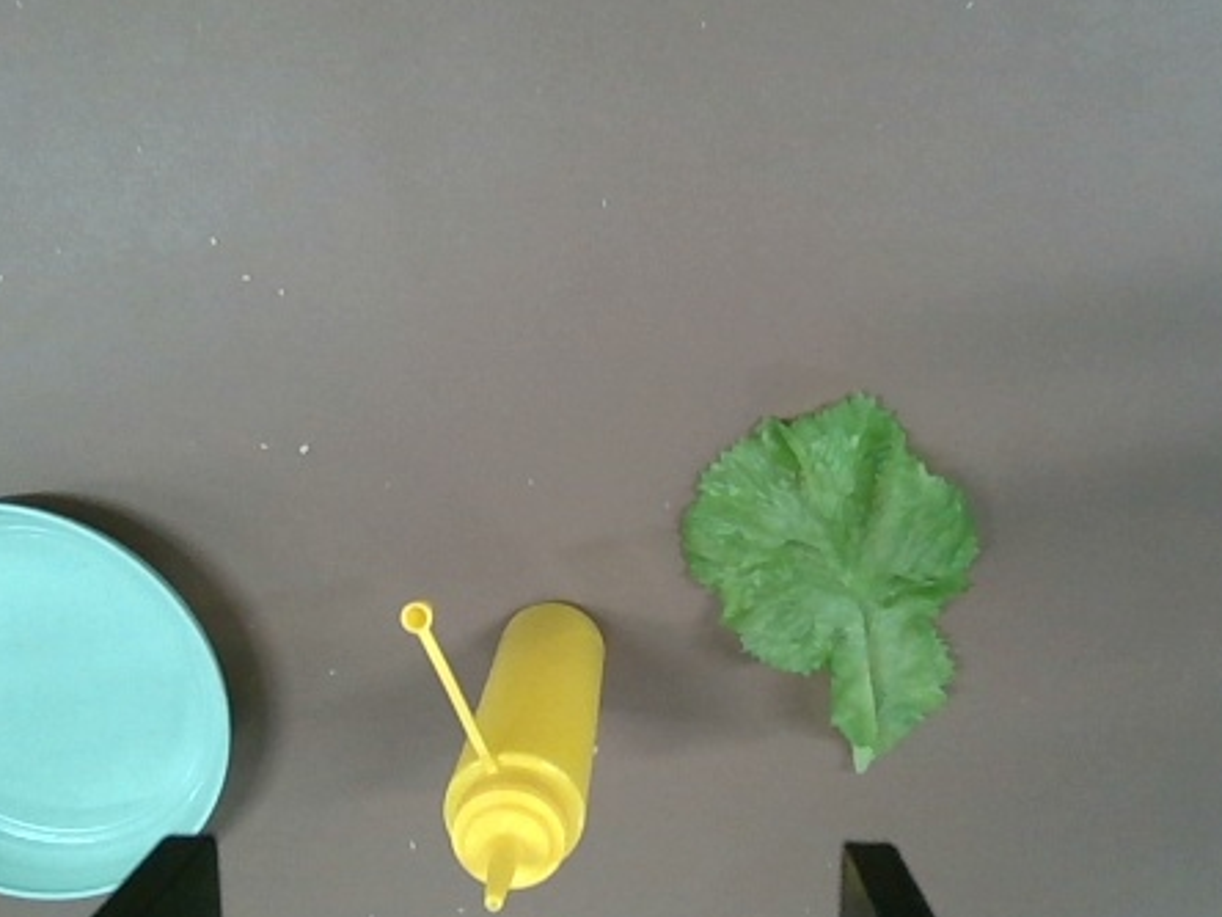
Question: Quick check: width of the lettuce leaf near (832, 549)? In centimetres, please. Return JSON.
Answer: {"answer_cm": 14.3}

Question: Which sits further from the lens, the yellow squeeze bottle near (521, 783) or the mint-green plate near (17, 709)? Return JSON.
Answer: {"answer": "mint-green plate"}

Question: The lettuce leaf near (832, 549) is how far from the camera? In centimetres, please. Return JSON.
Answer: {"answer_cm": 45.5}

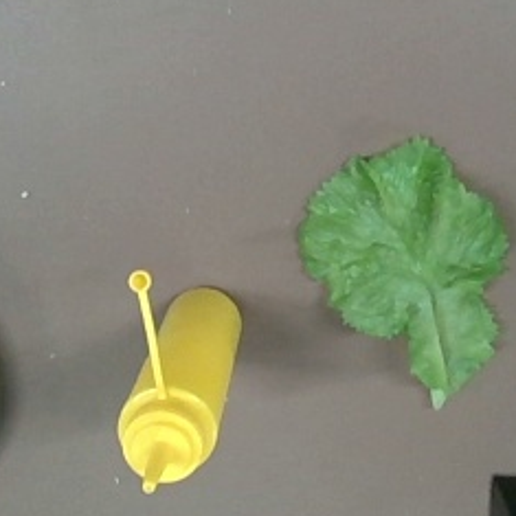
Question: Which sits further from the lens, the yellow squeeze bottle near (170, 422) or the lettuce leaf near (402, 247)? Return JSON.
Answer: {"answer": "lettuce leaf"}

